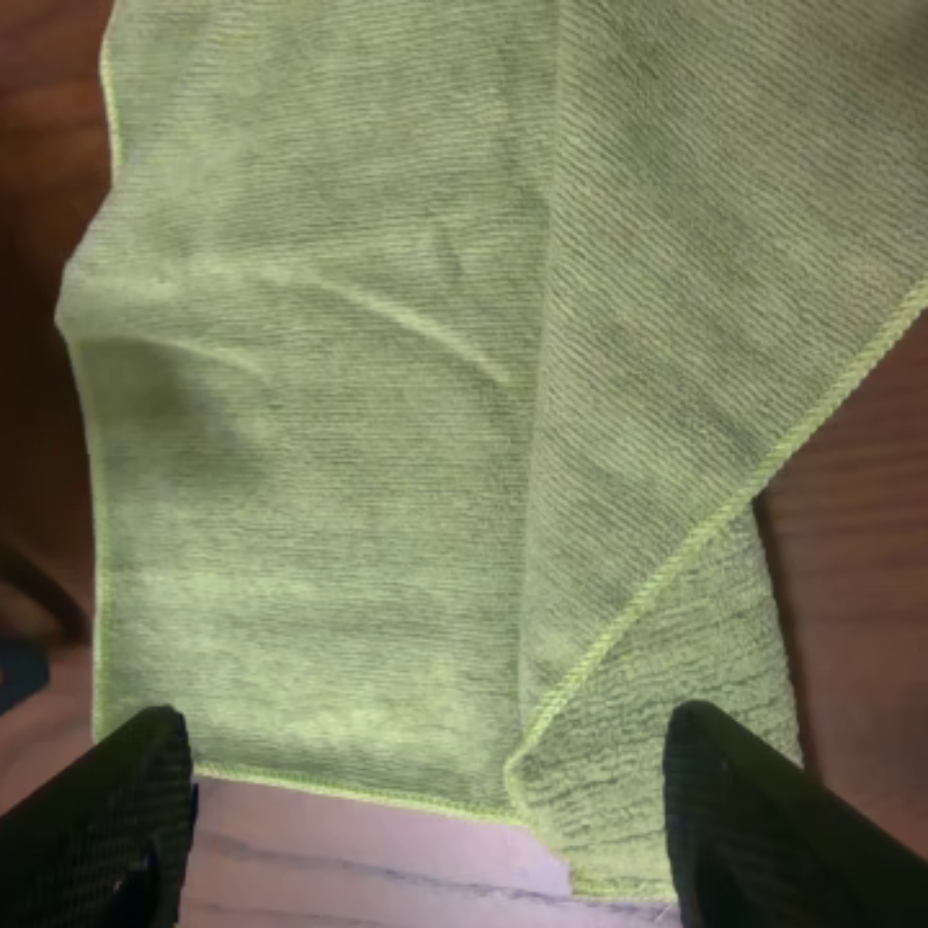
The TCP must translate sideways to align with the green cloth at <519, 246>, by 26 mm right.
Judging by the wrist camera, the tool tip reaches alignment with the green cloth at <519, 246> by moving up.
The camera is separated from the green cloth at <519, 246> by 222 mm.
